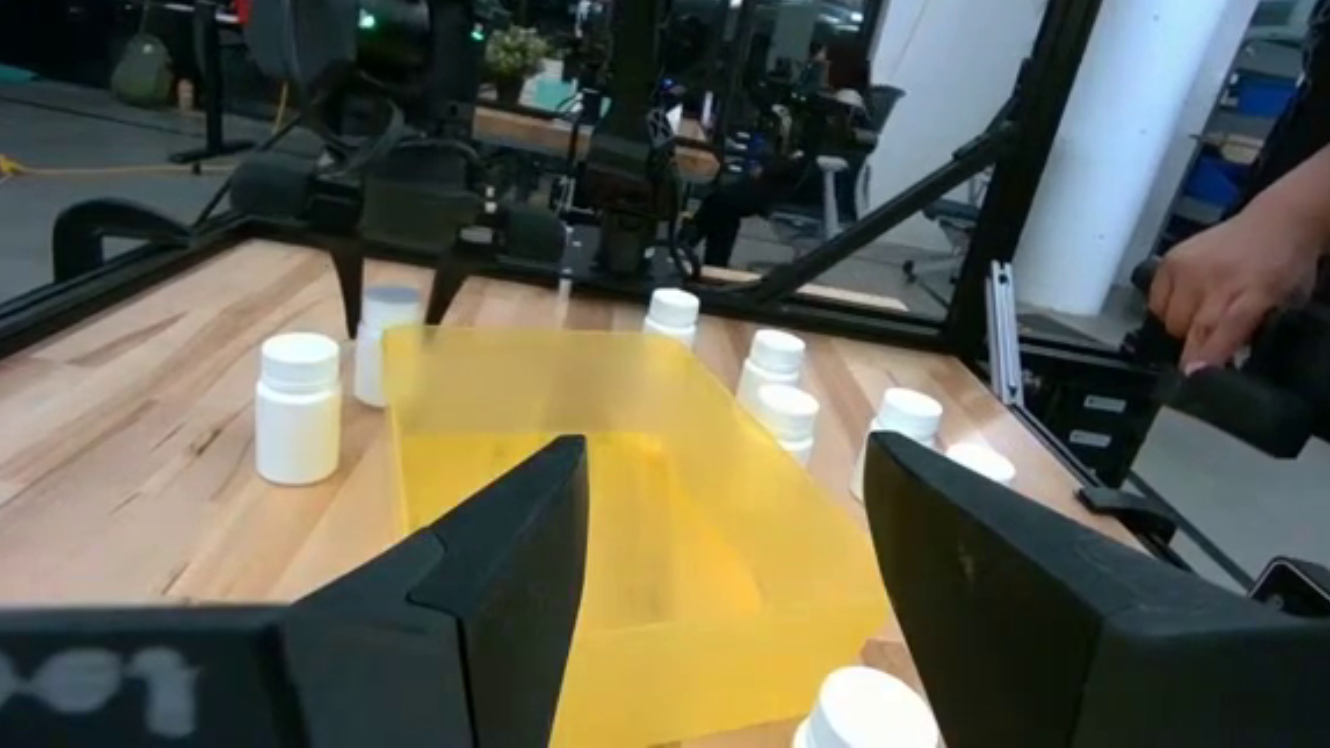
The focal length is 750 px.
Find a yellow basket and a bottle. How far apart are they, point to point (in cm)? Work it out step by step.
Yellow basket: at (736, 572), depth ≈ 38.8 cm
Bottle: at (298, 396), depth ≈ 36.4 cm
Difference in the image plane ≈ 23.5 cm
Depth difference = 38.8 − 36.4 = 2.4 cm
Distance = √(difference in the image plane² + depth difference²) = √(23.5² + 2.4²) = 23.6 cm
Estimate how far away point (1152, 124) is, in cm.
348.8
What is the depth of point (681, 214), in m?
0.732
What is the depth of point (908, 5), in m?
3.748
